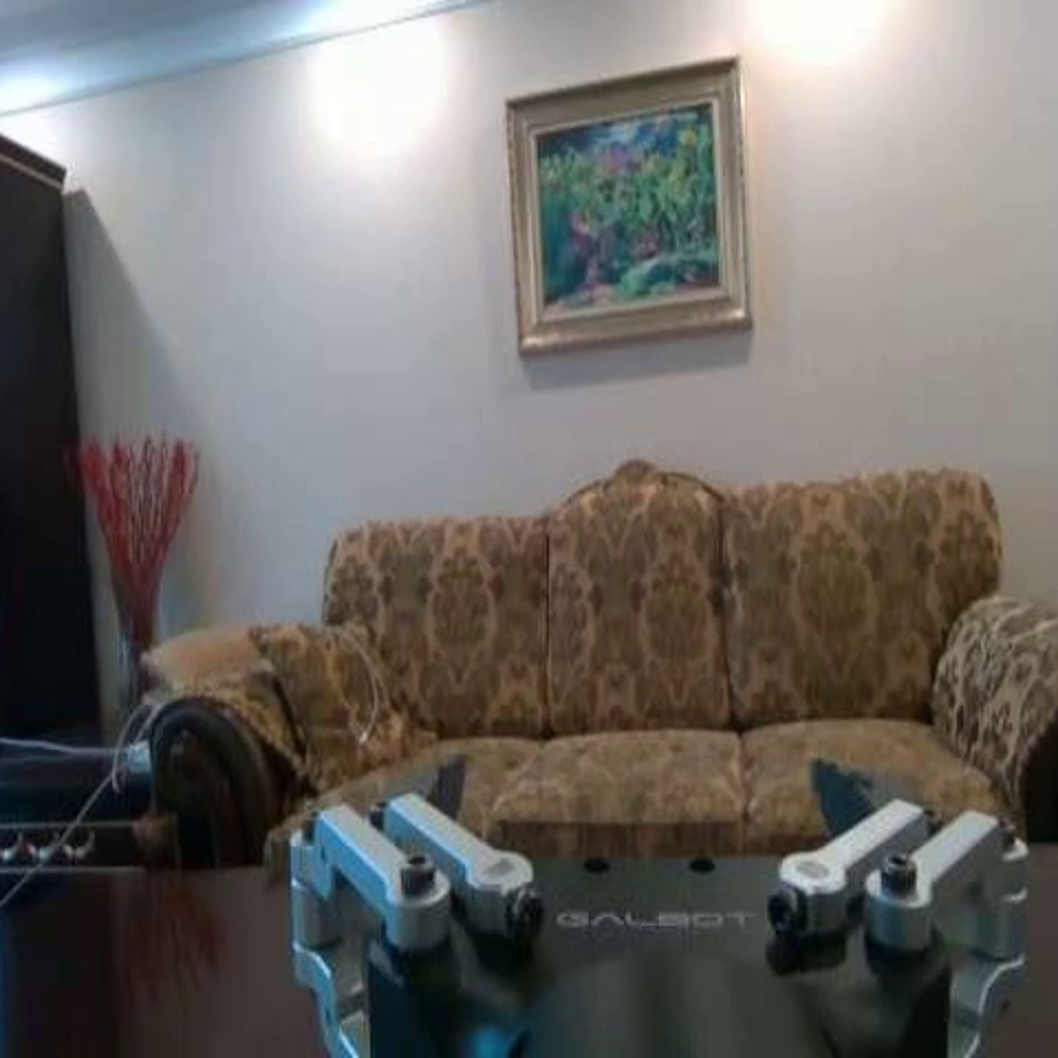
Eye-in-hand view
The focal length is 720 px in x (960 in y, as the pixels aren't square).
Operator: is the framed painting at [624, 166] thinner than 0.32 metres across
True or false?
Robot: False
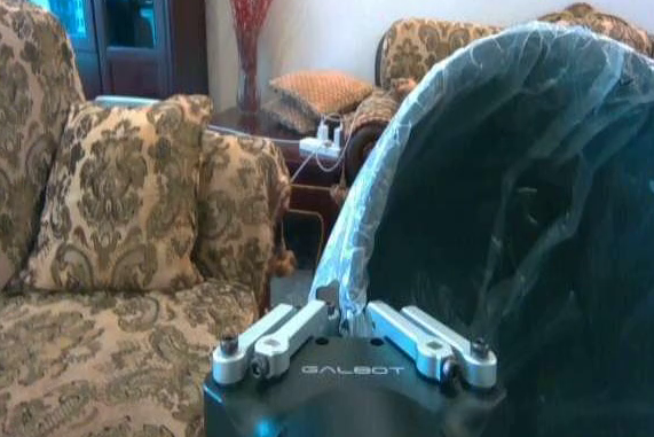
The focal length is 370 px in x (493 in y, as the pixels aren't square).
Operator: is the cushion at [117, 225] thinner than 0.18 metres across
True or false?
Robot: False
